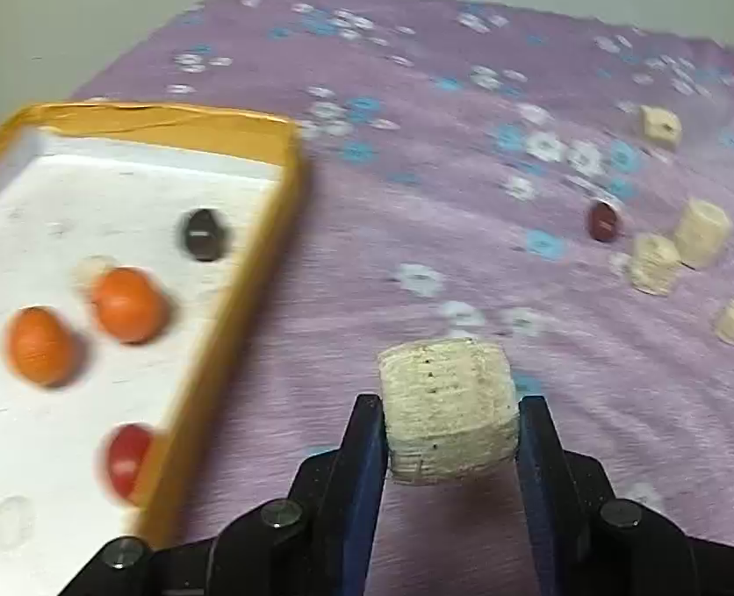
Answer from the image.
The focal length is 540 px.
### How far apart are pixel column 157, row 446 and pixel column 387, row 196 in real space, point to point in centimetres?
20.1

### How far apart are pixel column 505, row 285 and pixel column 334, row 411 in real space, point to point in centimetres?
10.7

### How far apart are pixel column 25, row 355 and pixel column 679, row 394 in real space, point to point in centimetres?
28.5

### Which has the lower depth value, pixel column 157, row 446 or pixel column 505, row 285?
pixel column 157, row 446

